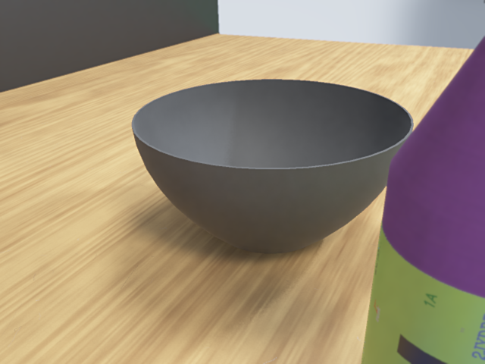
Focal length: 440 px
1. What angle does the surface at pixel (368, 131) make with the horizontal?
~68°
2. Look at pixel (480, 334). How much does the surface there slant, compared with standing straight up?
~0°
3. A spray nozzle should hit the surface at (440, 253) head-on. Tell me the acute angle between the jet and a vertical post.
~90°
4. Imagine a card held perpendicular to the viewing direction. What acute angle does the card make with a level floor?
~63°
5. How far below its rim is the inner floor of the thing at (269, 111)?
~3.6 inches
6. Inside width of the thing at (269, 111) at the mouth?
~7.9 inches
